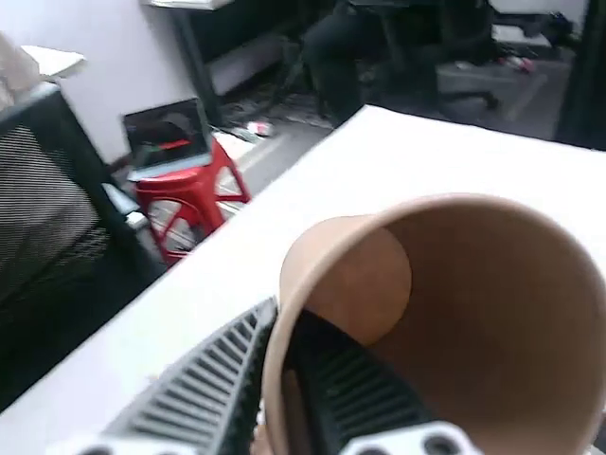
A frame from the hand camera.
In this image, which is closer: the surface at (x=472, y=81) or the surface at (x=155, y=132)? The surface at (x=155, y=132).
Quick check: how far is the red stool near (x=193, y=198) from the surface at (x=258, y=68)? About 146 centimeters.
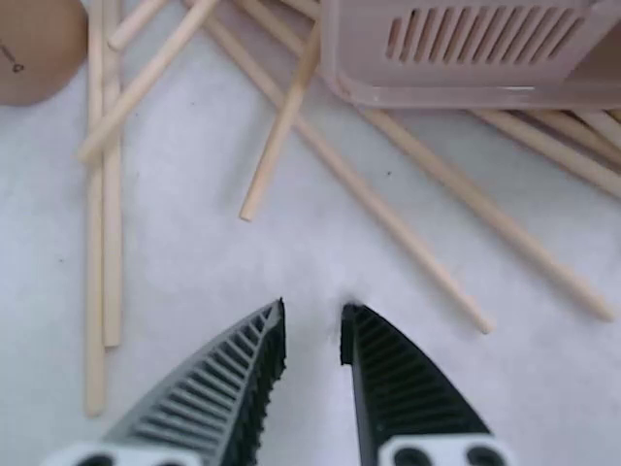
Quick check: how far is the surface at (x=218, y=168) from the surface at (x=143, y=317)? About 6 centimeters.
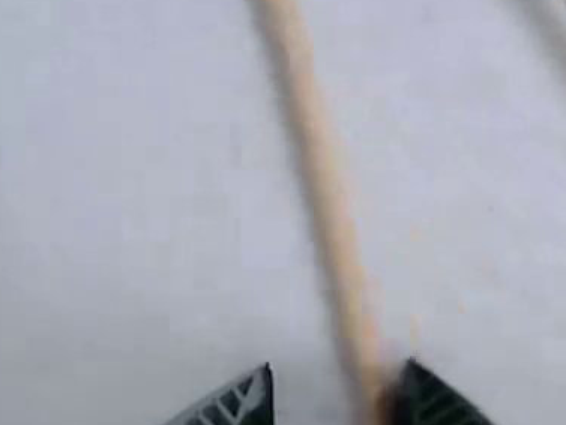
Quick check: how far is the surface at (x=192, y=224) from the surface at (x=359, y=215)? About 4 centimeters.
